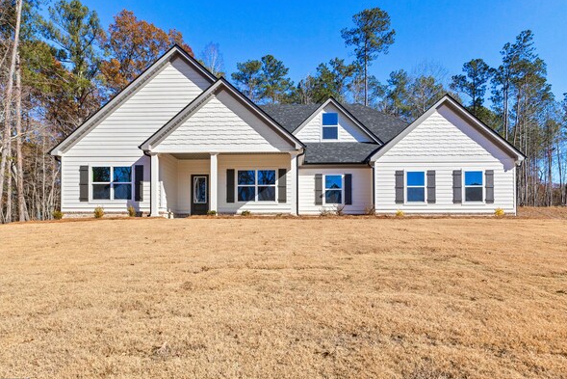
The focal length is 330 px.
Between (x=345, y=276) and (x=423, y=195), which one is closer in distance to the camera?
(x=345, y=276)

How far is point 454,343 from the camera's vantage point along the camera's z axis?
2984mm

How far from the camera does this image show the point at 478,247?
7.41m

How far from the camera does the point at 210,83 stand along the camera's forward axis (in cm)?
1603

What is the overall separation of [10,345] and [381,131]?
1933 centimetres

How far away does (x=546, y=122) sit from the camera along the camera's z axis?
37749mm

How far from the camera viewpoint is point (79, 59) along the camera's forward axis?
26.5 meters

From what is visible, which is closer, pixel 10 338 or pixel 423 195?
pixel 10 338

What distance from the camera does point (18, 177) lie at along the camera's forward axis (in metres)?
19.6

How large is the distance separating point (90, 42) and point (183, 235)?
2596cm

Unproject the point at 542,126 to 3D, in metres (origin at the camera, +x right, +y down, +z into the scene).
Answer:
(29.68, -7.17, 38.18)

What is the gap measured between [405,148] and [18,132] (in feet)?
71.3

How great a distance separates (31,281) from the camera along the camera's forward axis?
193 inches

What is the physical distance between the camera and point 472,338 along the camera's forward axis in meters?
3.07

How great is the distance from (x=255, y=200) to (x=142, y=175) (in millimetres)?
5503

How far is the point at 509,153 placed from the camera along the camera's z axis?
15667 millimetres

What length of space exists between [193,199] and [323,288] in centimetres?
1311

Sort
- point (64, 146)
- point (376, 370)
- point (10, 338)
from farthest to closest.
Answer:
point (64, 146)
point (10, 338)
point (376, 370)

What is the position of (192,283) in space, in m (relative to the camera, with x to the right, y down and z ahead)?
(-1.36, 1.39, 4.80)

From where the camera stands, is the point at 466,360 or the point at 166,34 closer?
the point at 466,360

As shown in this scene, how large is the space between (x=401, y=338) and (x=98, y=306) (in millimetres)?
3453

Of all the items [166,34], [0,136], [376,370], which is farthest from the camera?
[166,34]

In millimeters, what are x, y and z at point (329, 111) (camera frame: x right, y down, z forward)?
(2608, -4416, 18603)
